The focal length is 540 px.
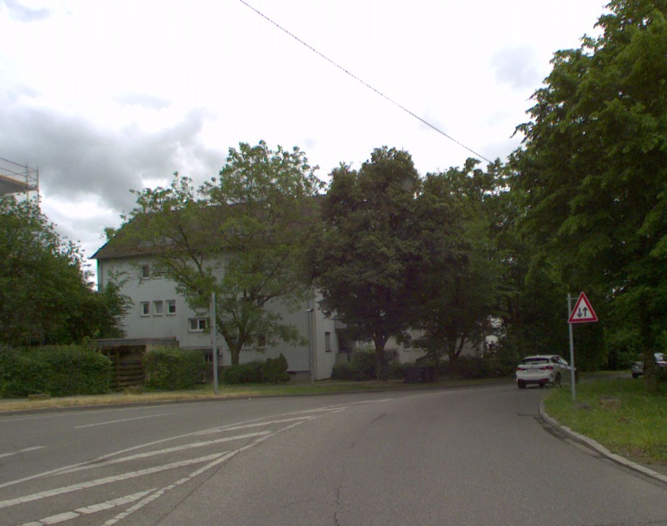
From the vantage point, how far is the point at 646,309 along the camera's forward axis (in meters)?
13.8

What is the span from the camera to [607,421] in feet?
29.0

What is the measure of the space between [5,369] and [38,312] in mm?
3478

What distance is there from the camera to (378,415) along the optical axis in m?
12.1

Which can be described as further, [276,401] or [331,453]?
[276,401]

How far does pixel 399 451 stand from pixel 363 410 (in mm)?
5409

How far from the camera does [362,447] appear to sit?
8.00 meters

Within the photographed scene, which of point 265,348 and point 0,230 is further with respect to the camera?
point 265,348

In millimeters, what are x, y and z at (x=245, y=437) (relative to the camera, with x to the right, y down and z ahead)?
(-1451, 2902, 8946)

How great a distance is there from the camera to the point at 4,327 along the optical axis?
78.9ft

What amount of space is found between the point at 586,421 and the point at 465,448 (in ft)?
9.97

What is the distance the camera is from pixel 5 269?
25.2m

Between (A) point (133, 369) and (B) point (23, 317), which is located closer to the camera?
(B) point (23, 317)

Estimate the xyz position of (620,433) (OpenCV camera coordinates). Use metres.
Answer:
(4.60, 2.67, 7.99)

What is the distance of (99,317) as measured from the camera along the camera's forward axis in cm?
3416

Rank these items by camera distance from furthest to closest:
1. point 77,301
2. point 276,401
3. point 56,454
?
point 77,301, point 276,401, point 56,454

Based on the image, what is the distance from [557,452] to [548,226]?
9409 millimetres

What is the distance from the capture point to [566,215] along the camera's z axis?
16.0 meters

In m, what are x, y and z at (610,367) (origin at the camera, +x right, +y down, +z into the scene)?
(24.41, 8.96, 44.79)

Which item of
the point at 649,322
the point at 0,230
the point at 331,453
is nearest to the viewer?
the point at 331,453

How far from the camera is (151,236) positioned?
3049 centimetres

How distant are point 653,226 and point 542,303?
87.1 ft

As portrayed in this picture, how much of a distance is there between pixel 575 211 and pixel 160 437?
11.1m
